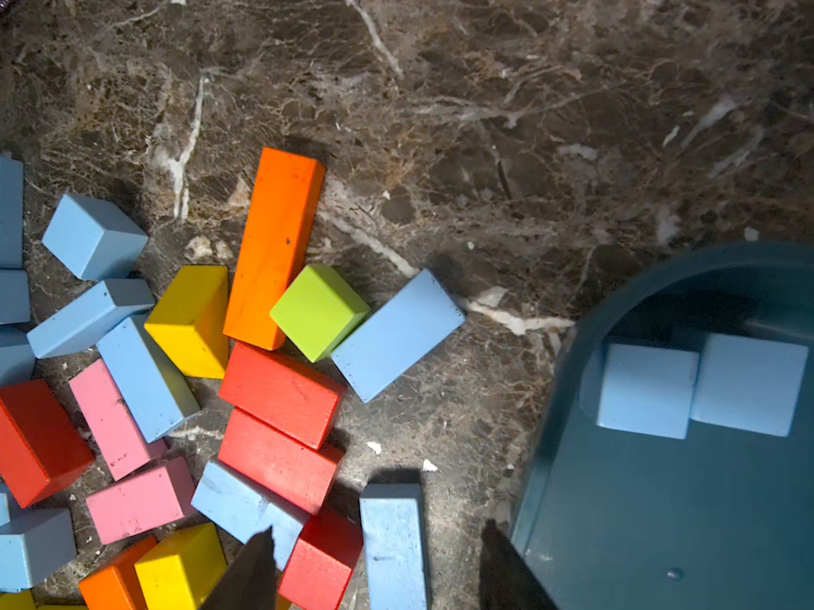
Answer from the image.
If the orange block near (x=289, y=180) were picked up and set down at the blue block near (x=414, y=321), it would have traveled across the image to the right.
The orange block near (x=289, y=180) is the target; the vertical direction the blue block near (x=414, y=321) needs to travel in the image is up.
